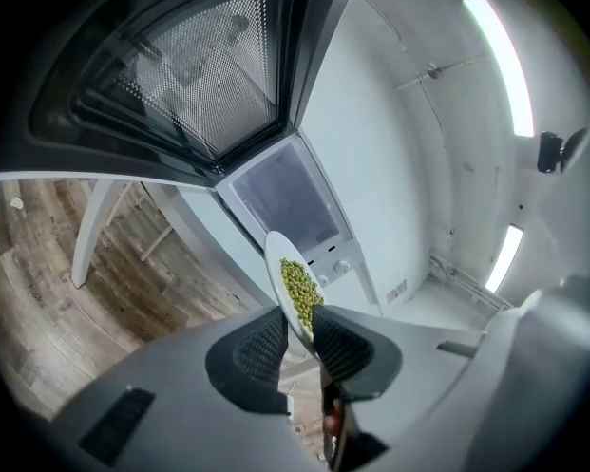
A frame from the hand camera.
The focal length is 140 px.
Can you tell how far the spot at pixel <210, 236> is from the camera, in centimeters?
22.7 centimeters
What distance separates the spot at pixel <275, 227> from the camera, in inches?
15.3 inches
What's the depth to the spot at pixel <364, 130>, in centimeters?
130.6 centimeters
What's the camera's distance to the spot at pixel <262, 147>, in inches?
10.5 inches
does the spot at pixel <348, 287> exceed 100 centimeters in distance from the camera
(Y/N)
Y
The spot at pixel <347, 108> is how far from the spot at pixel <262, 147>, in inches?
63.7 inches
